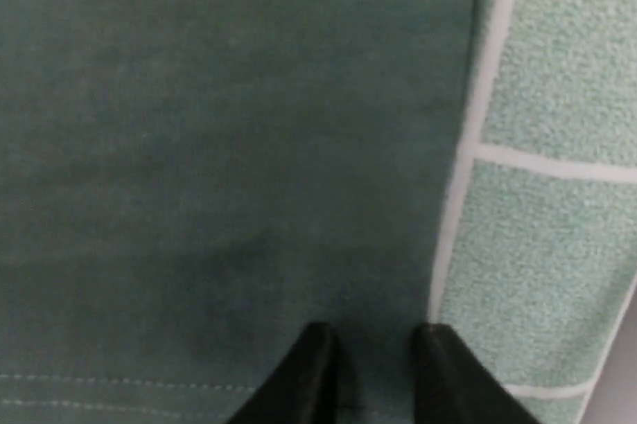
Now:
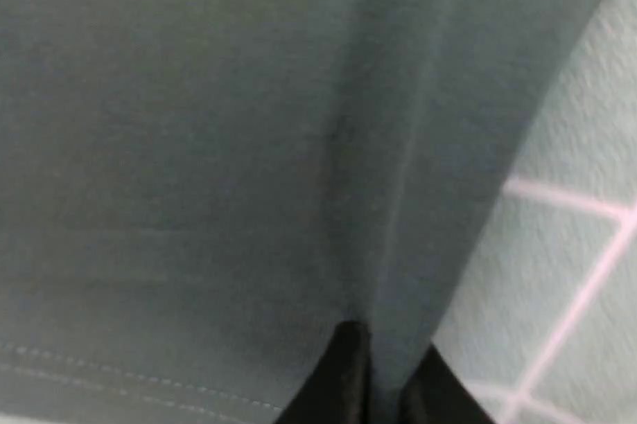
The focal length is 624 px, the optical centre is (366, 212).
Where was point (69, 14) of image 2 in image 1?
out of view
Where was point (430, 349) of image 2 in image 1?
on the gripper
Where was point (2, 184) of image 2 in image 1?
out of view
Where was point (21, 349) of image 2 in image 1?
out of view
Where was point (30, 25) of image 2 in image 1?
out of view
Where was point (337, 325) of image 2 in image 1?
on the gripper
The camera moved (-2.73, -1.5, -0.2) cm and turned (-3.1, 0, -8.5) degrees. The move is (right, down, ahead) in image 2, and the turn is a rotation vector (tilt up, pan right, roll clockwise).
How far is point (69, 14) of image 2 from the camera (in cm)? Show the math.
Match in image 1: out of view, so can't triangulate
Depth by eye ≈ 8.6 cm
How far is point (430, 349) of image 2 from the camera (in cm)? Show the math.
Match in image 1: it moves with the camera, so can't triangulate
Depth by eye ≈ 10.2 cm
